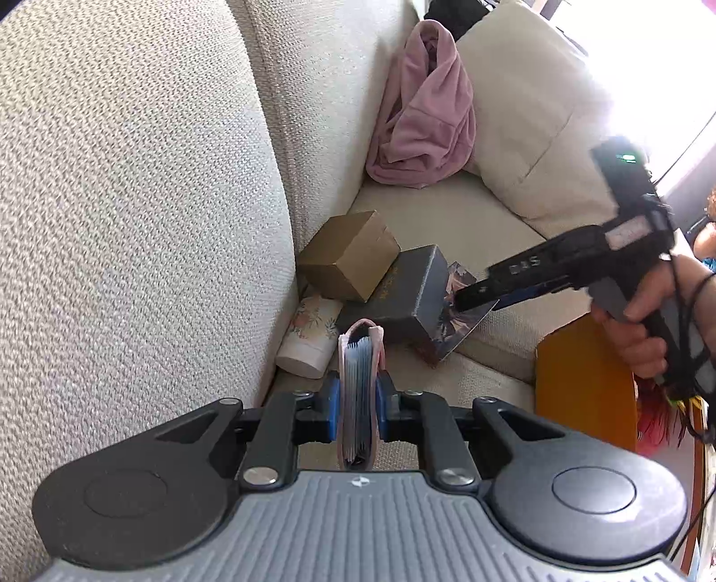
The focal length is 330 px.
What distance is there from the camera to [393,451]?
196mm

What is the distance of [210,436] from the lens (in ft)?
0.24

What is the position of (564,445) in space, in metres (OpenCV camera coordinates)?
(0.050, 0.035, 0.065)

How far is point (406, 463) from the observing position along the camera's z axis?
0.19 m

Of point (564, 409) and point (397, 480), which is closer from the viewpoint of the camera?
point (397, 480)

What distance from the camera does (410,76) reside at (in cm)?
25.8

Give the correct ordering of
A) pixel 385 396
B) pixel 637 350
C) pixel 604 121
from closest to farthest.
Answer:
pixel 385 396
pixel 637 350
pixel 604 121

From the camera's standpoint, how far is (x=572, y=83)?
0.990ft

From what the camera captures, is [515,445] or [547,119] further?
[547,119]

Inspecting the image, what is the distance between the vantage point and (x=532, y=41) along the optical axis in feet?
0.96

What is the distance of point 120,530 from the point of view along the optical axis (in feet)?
0.12

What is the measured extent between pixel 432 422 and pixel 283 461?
0.04 m

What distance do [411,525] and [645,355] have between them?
0.24m

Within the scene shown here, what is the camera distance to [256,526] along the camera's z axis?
0.05 metres

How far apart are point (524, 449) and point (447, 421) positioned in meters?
0.02

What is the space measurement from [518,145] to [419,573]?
1.271 feet

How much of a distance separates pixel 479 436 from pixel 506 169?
0.33m

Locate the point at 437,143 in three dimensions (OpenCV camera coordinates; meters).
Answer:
(0.070, -0.144, 0.277)

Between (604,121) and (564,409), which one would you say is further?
(604,121)

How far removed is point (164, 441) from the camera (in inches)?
2.75

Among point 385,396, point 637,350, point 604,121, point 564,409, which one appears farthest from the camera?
point 604,121

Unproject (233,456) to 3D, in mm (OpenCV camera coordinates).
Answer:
(-34, 42, 79)

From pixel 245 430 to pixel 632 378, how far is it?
266mm
